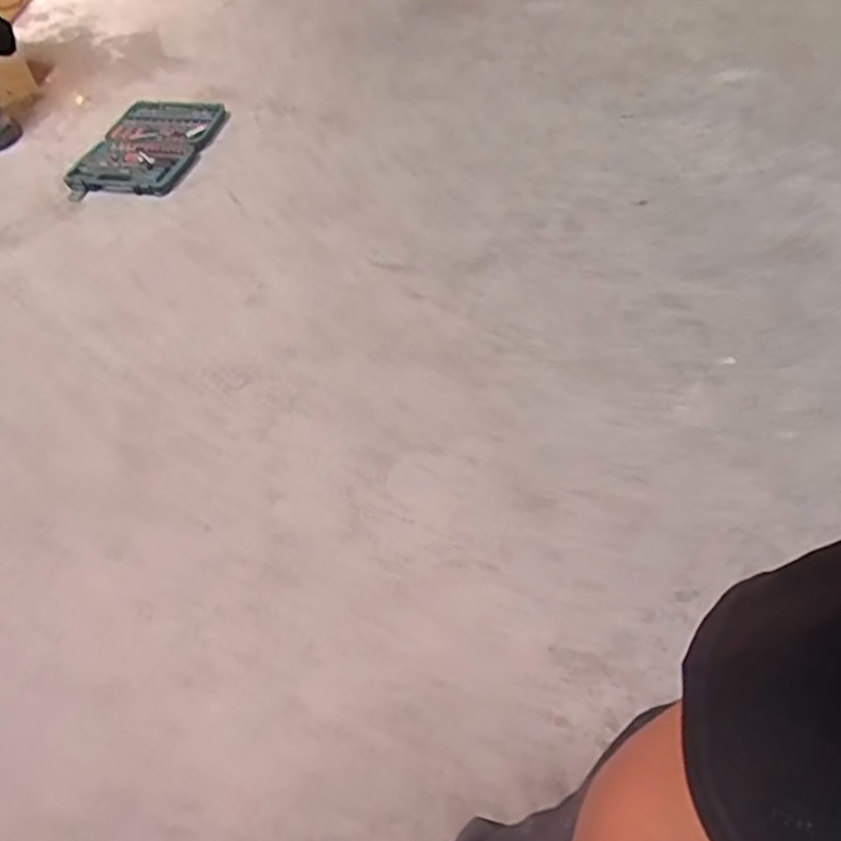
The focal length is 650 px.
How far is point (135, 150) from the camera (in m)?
1.543
